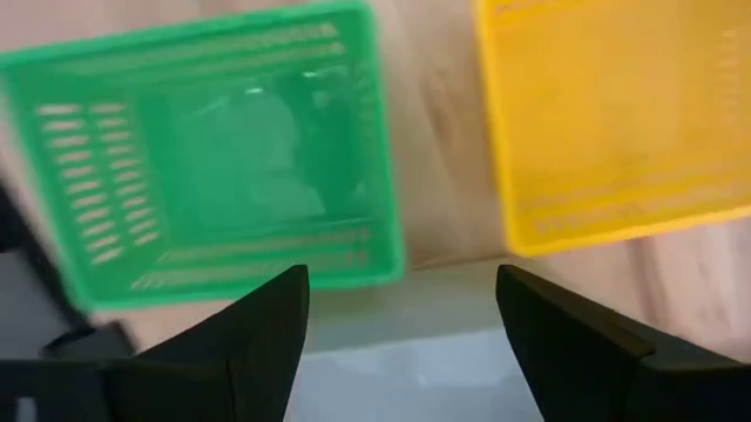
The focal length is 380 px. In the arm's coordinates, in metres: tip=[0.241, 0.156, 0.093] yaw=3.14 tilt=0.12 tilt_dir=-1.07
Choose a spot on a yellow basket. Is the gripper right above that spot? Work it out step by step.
Yellow basket: pixel (618, 74)
Going straight down, the gripper lands at: (402, 199)
Offset right in the picture: about 0.106 m
Offset up in the picture: about 0.066 m
Picture right, in the arm's axes = (cos(yaw), sin(yaw)) = (cos(3.14), sin(3.14)) = (-1.000, 0.002)
Picture up, in the arm's axes = (-sin(yaw), cos(yaw)) = (-0.002, -1.000)
Move = offset right * picture right + offset up * picture up = 0.106 * (-1.000, 0.002) + 0.066 * (-0.002, -1.000) = (-0.106, -0.066) m
Goal = tip + move = (0.241, 0.156) + (-0.106, -0.066) = (0.135, 0.090) m
Length of the move = sqrt((-0.106)^2 + (-0.066)^2) = 0.125 m
Lined up (within 0.02 m)? 0.125 >= 0.02, so no
